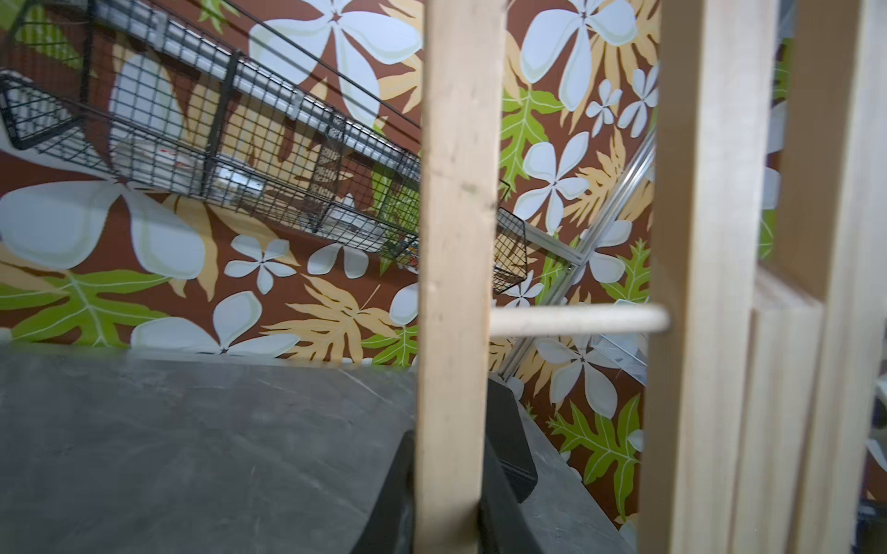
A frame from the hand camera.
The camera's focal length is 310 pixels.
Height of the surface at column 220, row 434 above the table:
0 millimetres.
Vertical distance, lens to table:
409 millimetres.
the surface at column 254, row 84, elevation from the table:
382 millimetres.
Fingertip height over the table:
341 millimetres.
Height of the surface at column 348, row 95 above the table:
425 millimetres.
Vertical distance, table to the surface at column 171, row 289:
86 millimetres.
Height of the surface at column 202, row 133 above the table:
304 millimetres.
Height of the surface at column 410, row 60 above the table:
506 millimetres.
